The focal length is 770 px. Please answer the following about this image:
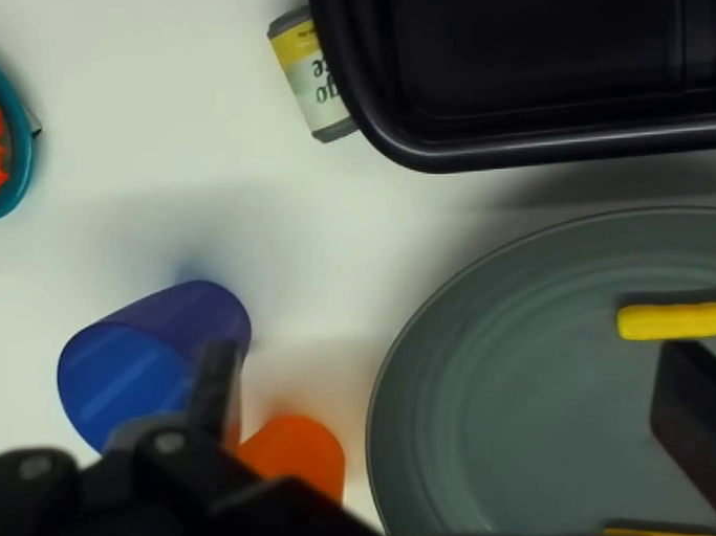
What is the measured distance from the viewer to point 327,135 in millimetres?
323

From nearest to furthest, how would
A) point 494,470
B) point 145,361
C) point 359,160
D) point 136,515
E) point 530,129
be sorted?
1. point 136,515
2. point 530,129
3. point 145,361
4. point 359,160
5. point 494,470

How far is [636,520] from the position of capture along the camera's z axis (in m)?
0.378

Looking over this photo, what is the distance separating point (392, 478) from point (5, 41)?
0.288 meters

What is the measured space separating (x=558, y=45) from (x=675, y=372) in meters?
0.185

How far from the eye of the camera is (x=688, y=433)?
5.98 inches

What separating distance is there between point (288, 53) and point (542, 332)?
16.5cm

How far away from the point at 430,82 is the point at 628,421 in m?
0.178

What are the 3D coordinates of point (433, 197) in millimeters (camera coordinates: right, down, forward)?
(33, -32, 346)

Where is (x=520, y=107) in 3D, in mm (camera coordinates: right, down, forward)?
(65, -65, 318)

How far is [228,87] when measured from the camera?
351 millimetres

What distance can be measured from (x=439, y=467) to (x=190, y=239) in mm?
169

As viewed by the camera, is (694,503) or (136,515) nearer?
(136,515)

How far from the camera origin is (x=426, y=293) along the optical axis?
0.366 meters

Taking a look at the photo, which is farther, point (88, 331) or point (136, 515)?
point (88, 331)

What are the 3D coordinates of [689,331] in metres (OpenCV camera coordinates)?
(0.134, 0.026, 0.325)

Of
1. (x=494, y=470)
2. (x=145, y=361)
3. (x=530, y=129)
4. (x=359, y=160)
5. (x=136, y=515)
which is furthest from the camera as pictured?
(x=494, y=470)

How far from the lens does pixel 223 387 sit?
0.438 ft

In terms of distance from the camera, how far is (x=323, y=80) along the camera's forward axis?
0.311 meters

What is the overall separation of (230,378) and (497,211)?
22.5 centimetres

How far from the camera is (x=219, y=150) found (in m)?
0.364

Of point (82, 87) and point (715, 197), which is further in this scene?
point (82, 87)

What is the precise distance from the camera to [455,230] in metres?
0.349
